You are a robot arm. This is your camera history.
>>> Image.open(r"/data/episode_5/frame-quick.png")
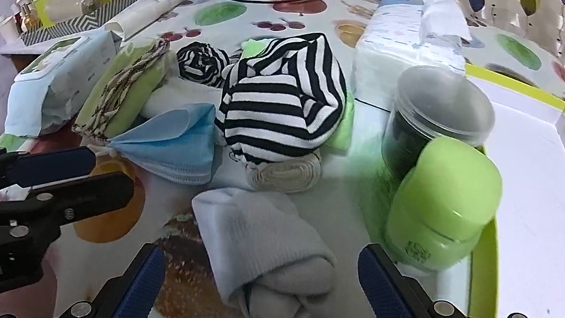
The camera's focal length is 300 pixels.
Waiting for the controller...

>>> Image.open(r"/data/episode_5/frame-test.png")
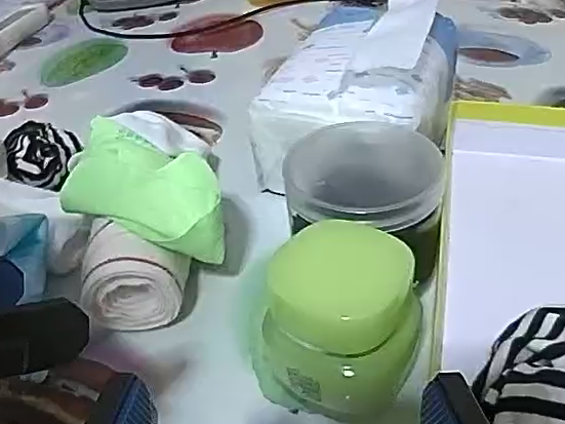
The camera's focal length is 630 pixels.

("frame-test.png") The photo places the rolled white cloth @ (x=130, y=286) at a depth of 10 inches.
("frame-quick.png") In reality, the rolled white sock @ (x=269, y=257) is 2 inches wide.
